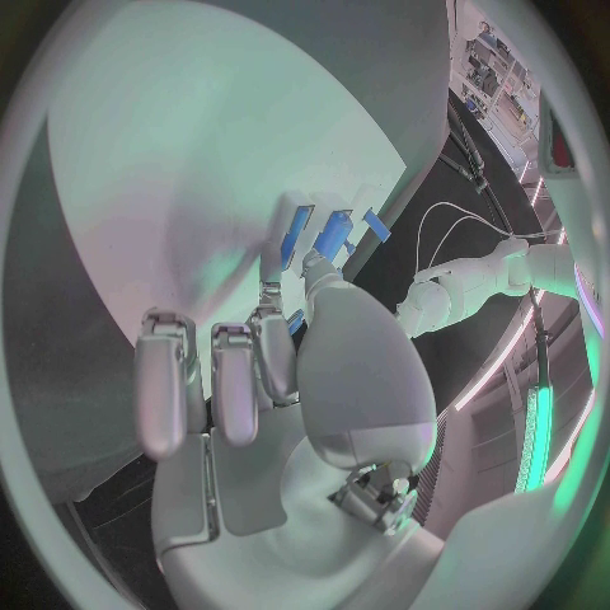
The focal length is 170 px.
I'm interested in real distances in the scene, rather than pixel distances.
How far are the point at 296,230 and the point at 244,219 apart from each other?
0.038 m

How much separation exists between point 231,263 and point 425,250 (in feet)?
2.465

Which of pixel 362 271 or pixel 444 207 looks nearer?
pixel 444 207

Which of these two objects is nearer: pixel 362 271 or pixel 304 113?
pixel 304 113

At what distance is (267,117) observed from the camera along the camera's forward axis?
0.059 metres

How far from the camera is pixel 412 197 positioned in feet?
1.807

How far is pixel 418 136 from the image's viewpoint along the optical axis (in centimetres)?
18.7

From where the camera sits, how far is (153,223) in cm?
5.4

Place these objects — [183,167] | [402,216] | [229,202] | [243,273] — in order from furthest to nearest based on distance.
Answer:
1. [402,216]
2. [243,273]
3. [229,202]
4. [183,167]

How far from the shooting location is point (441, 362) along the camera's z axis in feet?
2.474

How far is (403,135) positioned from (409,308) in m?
0.276

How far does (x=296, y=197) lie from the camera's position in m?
0.104

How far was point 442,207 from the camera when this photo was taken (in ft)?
1.601

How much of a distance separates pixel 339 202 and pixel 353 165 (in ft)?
0.116

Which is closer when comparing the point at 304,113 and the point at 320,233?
the point at 304,113

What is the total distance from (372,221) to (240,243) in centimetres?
19.6

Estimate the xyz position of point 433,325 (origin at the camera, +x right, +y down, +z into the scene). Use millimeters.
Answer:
(289, 38, 296)

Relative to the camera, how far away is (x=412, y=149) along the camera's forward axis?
206mm

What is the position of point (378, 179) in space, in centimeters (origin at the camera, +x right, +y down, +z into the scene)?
(10.7, -13.3, 19.2)

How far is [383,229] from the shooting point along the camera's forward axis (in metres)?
0.214

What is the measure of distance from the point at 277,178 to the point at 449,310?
38.5 centimetres

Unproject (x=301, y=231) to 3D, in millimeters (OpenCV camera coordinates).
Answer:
(3, -45, 129)

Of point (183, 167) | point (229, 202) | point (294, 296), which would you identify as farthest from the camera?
point (294, 296)
